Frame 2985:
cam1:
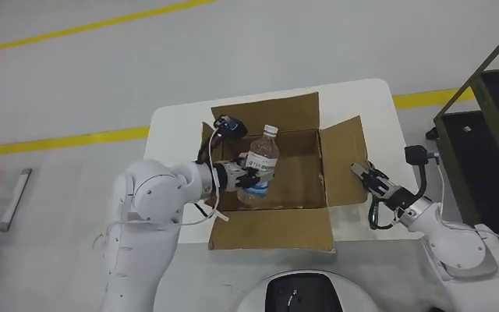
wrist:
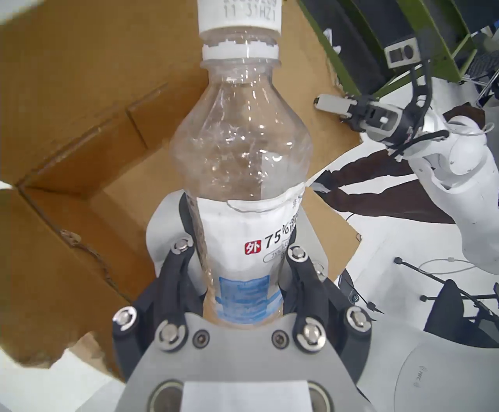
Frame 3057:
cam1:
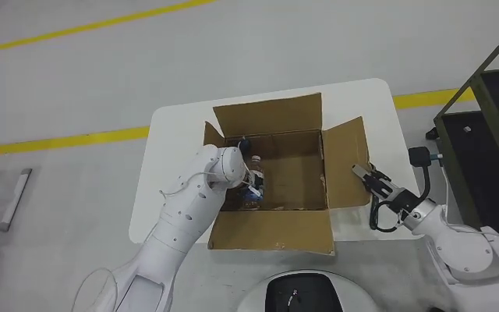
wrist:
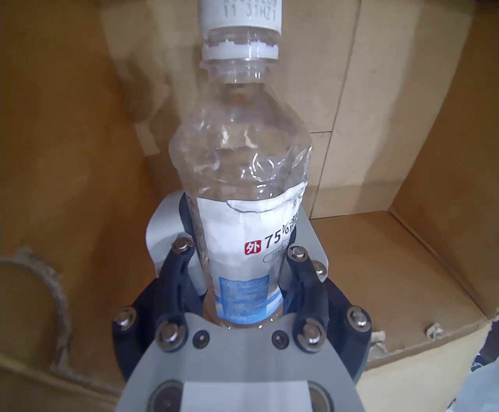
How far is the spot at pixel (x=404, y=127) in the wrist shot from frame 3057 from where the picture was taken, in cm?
roughly 18.0 cm

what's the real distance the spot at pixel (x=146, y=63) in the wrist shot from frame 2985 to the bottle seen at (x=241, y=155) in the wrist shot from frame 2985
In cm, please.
roughly 21.0 cm

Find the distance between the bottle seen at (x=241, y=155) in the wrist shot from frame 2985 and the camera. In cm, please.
roughly 6.4 cm

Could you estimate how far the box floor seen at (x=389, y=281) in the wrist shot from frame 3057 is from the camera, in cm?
roughly 17.6 cm

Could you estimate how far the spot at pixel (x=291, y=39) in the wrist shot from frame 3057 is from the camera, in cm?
roughly 12.8 cm

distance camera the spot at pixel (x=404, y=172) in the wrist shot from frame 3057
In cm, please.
roughly 21.2 cm

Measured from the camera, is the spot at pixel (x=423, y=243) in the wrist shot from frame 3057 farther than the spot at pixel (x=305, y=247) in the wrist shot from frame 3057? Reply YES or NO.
YES

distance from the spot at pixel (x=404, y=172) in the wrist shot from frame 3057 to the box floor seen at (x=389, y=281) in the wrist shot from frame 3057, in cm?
roughly 12.8 cm

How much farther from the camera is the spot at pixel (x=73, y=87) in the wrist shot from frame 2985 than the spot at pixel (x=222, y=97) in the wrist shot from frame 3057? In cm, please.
8.1 cm

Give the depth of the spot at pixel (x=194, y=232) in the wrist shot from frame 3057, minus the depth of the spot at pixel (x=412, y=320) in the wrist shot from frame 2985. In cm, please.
-135.7 cm

